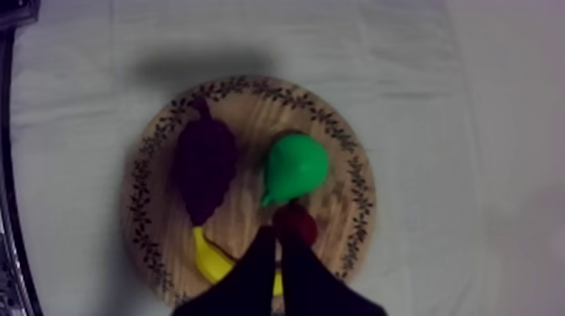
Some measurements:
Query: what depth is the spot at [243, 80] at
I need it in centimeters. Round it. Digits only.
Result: 38
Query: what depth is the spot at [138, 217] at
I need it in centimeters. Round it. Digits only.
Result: 33
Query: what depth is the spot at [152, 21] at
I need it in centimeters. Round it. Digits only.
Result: 35
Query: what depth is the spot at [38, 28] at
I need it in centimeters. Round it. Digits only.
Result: 30
